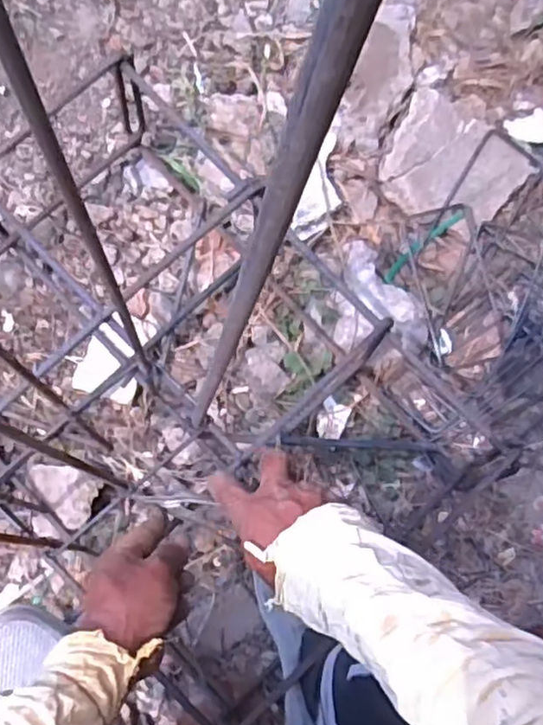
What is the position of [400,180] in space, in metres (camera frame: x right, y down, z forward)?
(0.159, -0.218, 0.875)

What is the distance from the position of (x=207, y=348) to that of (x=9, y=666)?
1.396 ft

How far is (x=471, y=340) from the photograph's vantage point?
2.814ft

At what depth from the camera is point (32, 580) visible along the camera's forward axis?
0.737m

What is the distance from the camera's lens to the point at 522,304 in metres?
0.862

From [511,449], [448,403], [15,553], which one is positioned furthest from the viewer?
[448,403]

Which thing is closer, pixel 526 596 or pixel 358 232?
pixel 526 596

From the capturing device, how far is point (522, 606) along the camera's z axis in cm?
74.5

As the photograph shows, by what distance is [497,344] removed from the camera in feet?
2.783

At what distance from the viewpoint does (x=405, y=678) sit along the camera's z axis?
1.111ft

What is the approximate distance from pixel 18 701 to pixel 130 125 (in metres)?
0.676

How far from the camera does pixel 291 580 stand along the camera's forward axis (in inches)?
17.12

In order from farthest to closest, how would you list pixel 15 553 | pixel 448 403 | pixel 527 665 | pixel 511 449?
pixel 448 403 → pixel 15 553 → pixel 511 449 → pixel 527 665

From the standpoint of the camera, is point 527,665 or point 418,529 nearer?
point 527,665

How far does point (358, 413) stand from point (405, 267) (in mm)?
189

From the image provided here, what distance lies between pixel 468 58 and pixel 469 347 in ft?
1.254

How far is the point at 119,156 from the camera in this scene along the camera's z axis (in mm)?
865

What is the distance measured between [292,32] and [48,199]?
0.395 m

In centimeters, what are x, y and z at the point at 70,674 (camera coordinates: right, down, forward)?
(-12.3, 19.3, 39.0)

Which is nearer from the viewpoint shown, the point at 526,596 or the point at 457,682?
the point at 457,682

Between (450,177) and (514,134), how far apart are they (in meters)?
0.127

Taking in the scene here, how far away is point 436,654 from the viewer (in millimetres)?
327

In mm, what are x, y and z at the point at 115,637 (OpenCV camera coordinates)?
(-102, 181, 420)
